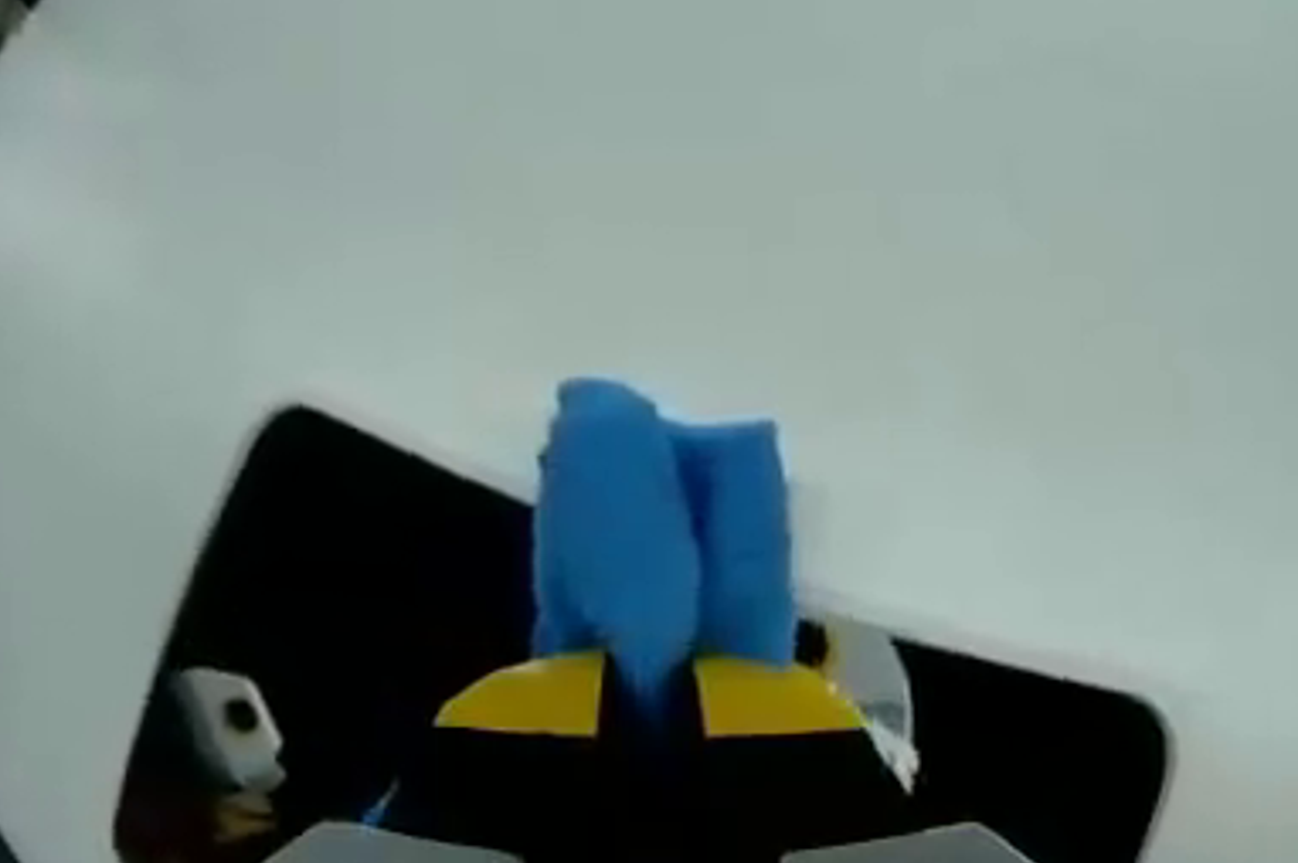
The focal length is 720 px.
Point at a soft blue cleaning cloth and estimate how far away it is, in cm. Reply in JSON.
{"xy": [660, 514], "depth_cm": 10.9}
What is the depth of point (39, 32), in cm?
42.7
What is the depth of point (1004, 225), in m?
0.153
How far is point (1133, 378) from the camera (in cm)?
13.0
